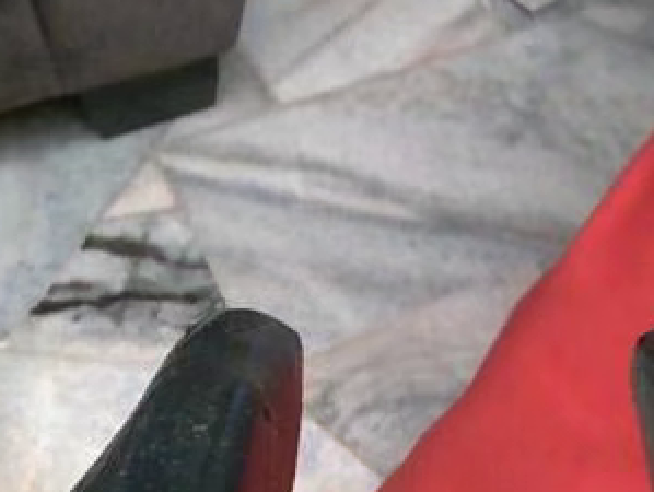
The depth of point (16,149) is 35.5 inches.
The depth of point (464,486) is 17.4 inches.
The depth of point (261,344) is 3.5 inches.
